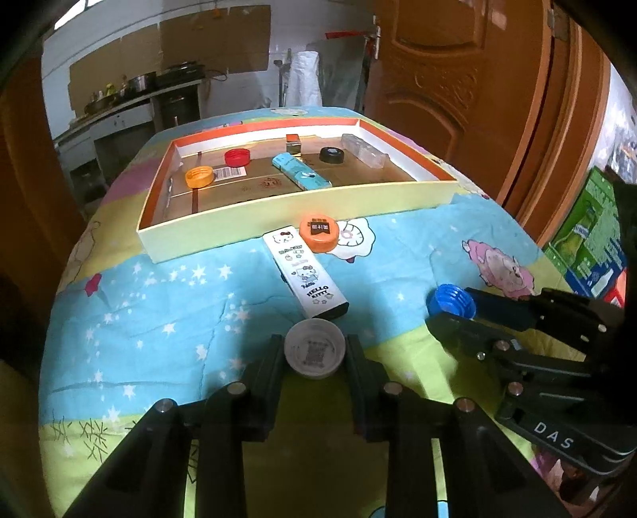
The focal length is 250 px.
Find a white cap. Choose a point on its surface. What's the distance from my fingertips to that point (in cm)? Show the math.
Where the fingertips would meet: at (315, 342), depth ~ 13.1 cm
White cap: at (315, 344), depth ~ 11.7 cm
Ahead = object depth - fingertip depth = 11.7 - 13.1 = -1.4 cm
Right of the fingertips ~ 0.0 cm
Down from the fingertips ~ -0.3 cm
Total distance = sqrt(ahead**2 + right**2 + down**2) = sqrt((-1.4)**2 + 0.0**2 + (-0.3)**2) = 1.4 cm
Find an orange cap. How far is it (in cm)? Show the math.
Position in the image: (319, 231)
Edge pixels: (299, 233), (339, 233)
Size in the image = 339 - 299 = 40 px
True size ~ 2.8 cm
Distance = focal length * true size / size in the image = 250 * 2.8 / 40 = 17.5 cm
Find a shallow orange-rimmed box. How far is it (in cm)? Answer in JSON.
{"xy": [200, 231], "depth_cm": 15.5}
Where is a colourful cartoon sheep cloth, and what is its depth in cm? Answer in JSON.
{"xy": [138, 331], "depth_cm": 12.2}
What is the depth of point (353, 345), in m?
0.109
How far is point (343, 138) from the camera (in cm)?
30.0
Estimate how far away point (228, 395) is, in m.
0.073
